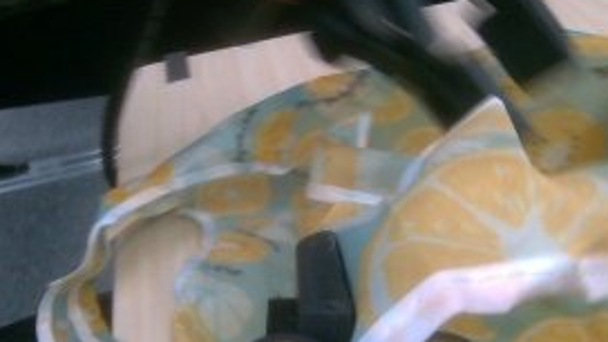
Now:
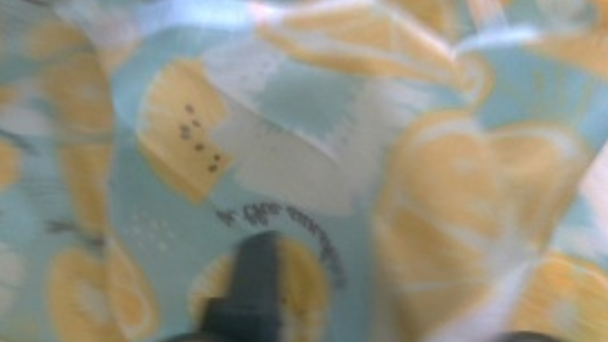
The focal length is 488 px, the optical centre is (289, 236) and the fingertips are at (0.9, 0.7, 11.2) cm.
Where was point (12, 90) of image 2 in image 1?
[274, 220]
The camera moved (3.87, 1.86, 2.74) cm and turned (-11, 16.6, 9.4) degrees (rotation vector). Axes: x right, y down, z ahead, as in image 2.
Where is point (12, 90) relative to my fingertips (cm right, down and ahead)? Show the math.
Match in image 1: (274, 220)
Lens distortion: small
Without the rotation = (274, 220) rotated by (11, -16.6, -9.4) degrees = (114, 136)
Parallax in x = 114 − 12 = 102 px
Pixels from centre = 114 − 289 = -175 px
Depth = (focal length × move right − pixels from centre × move ahead) ÷ parallax = (488 × 3.87 − (-175) × 2.74) ÷ 102 = (1888.56 − (-479.5)) ÷ 102 = 2368.06 ÷ 102 = 23.2 cm
Right of the camera = (x − centre x) × depth ÷ focal length = (12 − 289) × 23.2 ÷ 488 = -13.2 cm
Down from the camera = (y − centre y) × depth ÷ focal length = (90 − 236) × 23.2 ÷ 488 = -6.9 cm
Offset = (right, down, depth) − fingertips = (-13.2, -6.9, 23.2) − (0.9, 0.7, 11.2) = (-14.1, -7.6, 12.0) cm
Between the fingers? no
